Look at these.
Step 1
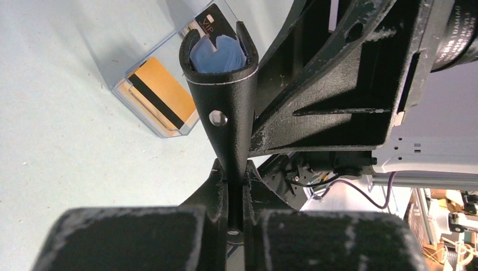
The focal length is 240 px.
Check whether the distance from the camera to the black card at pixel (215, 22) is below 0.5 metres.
yes

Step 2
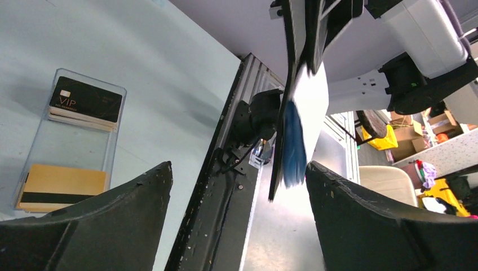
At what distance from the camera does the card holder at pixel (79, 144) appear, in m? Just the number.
0.373

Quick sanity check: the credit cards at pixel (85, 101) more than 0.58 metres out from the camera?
no

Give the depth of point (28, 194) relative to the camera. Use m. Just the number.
0.290

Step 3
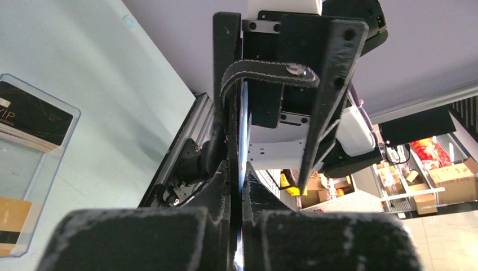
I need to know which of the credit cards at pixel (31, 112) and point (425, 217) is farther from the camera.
point (425, 217)

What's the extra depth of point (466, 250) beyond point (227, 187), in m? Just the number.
3.069

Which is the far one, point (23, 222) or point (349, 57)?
point (23, 222)

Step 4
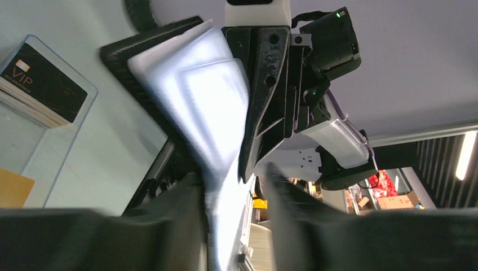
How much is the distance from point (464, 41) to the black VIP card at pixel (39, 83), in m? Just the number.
0.855

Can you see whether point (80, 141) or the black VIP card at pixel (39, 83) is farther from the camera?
point (80, 141)

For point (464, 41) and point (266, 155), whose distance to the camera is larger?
point (464, 41)

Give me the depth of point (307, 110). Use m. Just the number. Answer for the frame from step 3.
0.226

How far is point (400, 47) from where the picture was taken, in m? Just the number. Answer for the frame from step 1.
0.108

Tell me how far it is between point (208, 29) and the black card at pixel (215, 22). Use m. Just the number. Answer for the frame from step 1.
0.018

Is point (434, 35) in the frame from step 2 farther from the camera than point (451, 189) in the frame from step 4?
no

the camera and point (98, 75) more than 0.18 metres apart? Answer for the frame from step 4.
yes

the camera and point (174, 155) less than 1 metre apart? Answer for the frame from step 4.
yes

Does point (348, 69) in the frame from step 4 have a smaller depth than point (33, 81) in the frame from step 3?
yes

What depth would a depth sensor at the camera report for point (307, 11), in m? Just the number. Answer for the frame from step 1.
0.150

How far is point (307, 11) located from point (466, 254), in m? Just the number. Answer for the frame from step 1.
4.442

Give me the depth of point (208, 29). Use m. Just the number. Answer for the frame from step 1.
0.341

